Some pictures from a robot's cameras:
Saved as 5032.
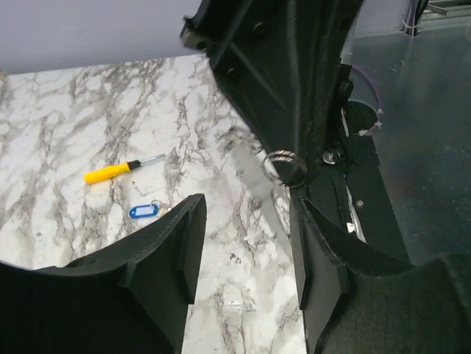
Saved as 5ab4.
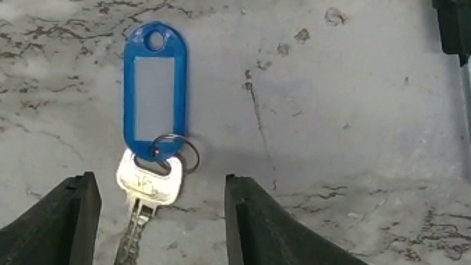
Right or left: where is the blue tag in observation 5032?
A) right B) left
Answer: B
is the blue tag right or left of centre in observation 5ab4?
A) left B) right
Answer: A
